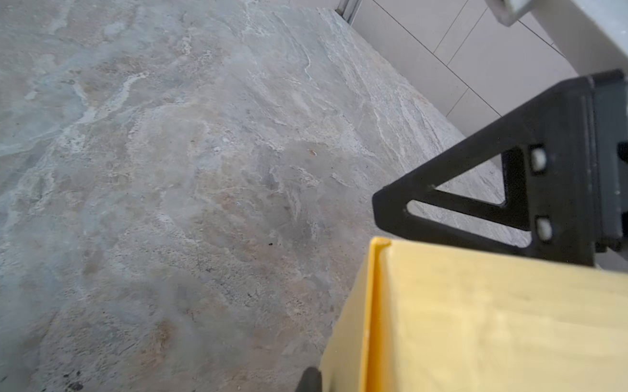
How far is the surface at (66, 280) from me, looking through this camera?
About 20.2 centimetres from the camera.
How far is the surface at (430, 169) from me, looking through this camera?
About 12.6 centimetres from the camera.
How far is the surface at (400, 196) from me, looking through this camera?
About 13.4 centimetres from the camera.
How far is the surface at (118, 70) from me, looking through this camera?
About 32.5 centimetres from the camera.
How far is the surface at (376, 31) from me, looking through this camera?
About 70.3 centimetres from the camera.
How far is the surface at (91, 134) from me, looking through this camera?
About 27.0 centimetres from the camera.
